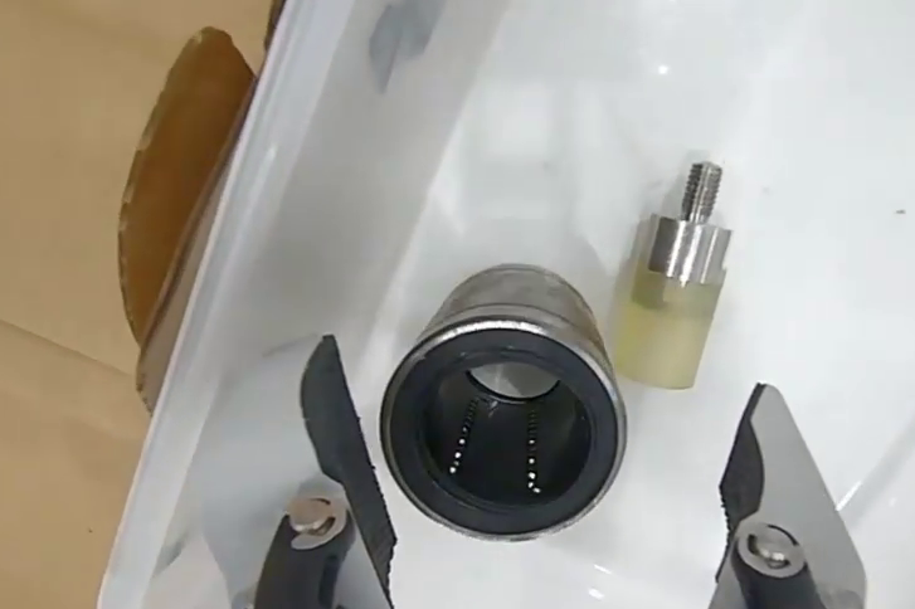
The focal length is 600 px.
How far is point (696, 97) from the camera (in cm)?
16.3
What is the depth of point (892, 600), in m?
0.226
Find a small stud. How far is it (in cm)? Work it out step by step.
Location: (673, 297)
Edges: (642, 384), (707, 162)
Span in the image = sqrt((707 - 642)**2 + (384 - 162)**2) = 231 px
Physical span ~ 6.2 cm
Distance from the camera = focal length * physical span / span in the image = 600 * 6.2 / 231 = 16.1 cm
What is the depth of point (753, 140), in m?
0.168
